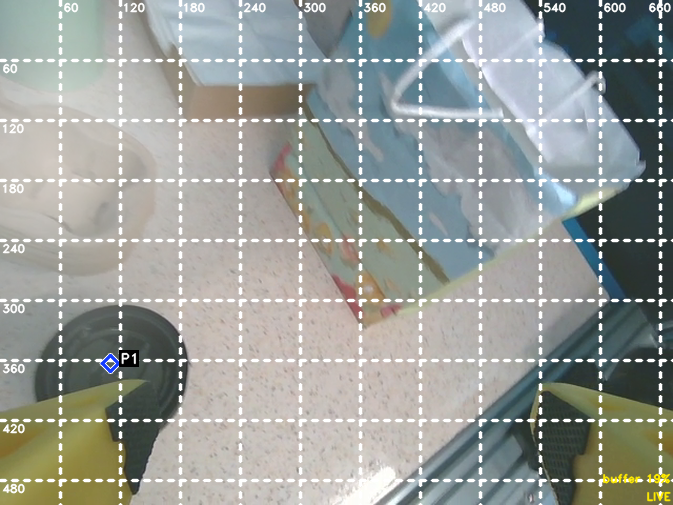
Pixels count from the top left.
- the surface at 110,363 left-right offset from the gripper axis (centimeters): left by 16.0
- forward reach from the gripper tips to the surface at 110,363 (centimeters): 14.4
